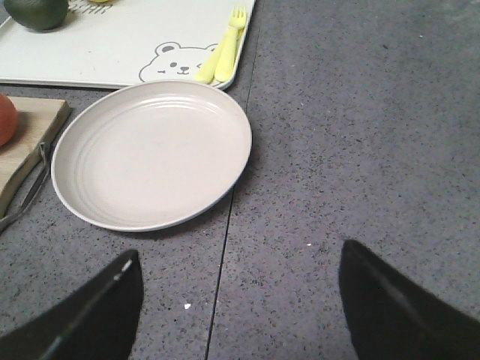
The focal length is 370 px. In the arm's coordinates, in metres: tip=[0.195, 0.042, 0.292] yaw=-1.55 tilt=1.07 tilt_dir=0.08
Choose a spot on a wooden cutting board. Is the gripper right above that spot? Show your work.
Wooden cutting board: pixel (42, 116)
Where the gripper would land: below the picture
Error right in the picture: about -0.243 m
Error up in the picture: about 0.274 m
Picture right, in the arm's axes = (cos(yaw), sin(yaw)) = (cos(-1.55), sin(-1.55)) = (0.021, -1.000)
Picture up, in the arm's axes = (-sin(yaw), cos(yaw)) = (1.000, 0.021)
Move = error right * picture right + error up * picture up = -0.243 * (0.021, -1.000) + 0.274 * (1.000, 0.021) = (0.269, 0.249) m
New position = tip + move = (0.195, 0.042) + (0.269, 0.249) = (0.464, 0.291) m
Length of the move = sqrt(0.269^2 + 0.249^2) = 0.367 m
Lined up (within 0.02 m)? 0.367 >= 0.02, so no
